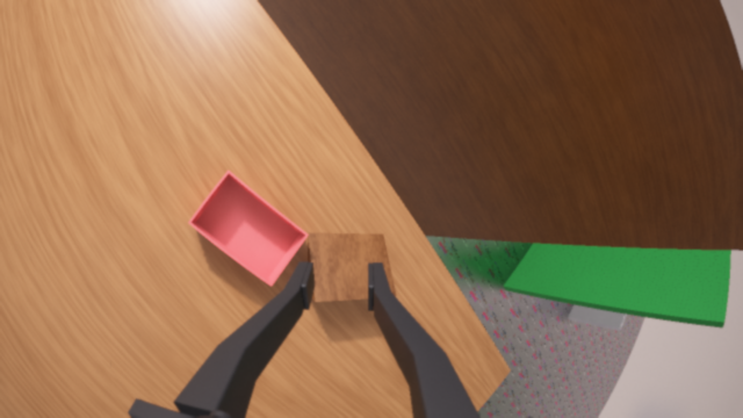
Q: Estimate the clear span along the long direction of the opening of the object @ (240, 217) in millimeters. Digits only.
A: 94
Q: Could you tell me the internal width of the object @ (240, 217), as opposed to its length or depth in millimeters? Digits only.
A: 58
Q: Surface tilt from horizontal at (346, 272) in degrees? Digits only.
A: 29
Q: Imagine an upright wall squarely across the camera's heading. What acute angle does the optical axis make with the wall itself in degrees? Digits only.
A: 24
